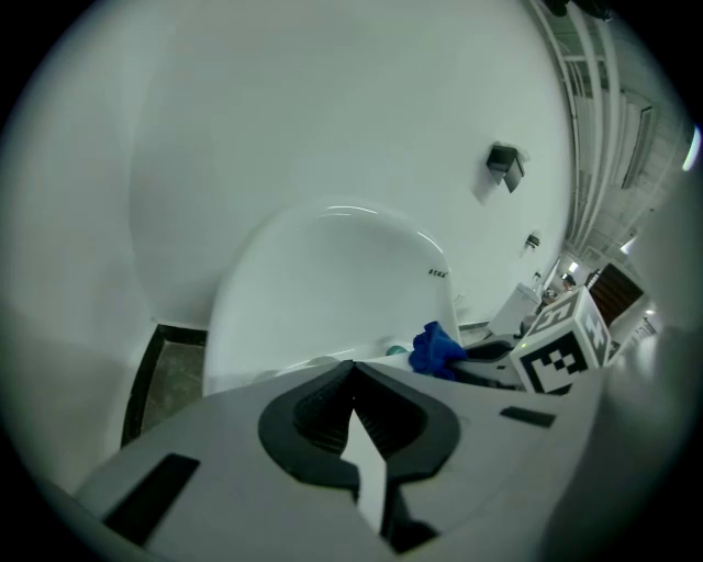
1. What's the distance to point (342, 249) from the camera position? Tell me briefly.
It's roughly 17.3 cm from the lens.
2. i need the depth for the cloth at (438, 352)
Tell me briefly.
About 20.5 cm.
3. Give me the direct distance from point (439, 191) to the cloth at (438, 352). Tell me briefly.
53.3 cm or so.
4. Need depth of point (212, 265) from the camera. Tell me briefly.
Estimated at 37.0 cm.
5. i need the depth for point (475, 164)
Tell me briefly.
The camera is 46.3 cm from point (475, 164).
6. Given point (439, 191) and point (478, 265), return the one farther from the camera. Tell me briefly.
It's point (478, 265).
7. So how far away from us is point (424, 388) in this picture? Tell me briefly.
Its depth is about 7.0 cm.
